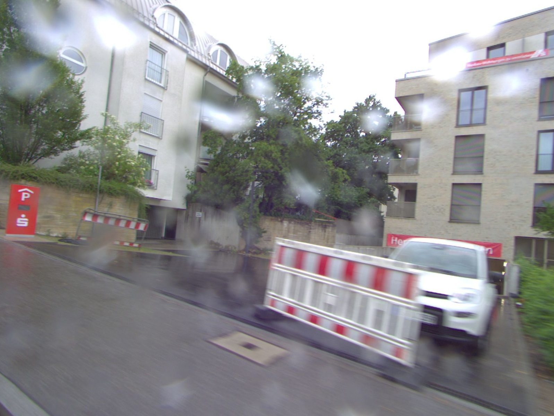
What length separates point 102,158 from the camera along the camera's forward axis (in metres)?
15.2

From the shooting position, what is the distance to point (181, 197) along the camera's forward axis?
22.3 metres

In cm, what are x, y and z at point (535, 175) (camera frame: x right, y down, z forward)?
(1437, -174, 1874)

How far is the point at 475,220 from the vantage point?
66.6 feet

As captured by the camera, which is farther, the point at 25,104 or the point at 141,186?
the point at 141,186

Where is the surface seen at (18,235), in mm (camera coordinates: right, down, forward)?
(-7114, 734, 9560)

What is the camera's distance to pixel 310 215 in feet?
85.5

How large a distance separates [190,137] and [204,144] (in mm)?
2277

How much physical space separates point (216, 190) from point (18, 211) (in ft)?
38.3

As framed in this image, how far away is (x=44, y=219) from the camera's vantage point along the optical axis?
11626 millimetres

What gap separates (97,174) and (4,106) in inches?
146

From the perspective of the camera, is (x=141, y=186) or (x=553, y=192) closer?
(x=141, y=186)

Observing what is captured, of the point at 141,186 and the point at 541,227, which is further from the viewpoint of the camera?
the point at 541,227

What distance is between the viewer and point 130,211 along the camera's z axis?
14.1m

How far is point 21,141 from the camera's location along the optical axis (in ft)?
44.0

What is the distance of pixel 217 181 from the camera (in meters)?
21.0

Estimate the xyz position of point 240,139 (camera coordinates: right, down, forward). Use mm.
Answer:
(-2313, -4148, 21741)

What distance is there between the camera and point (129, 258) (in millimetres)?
12108

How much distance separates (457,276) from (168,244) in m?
18.6

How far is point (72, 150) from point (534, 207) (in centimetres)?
2345

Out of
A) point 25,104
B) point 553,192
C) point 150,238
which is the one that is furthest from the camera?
point 150,238

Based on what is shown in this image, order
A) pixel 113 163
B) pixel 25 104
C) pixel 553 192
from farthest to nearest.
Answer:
pixel 553 192, pixel 113 163, pixel 25 104

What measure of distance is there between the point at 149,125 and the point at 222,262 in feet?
28.0
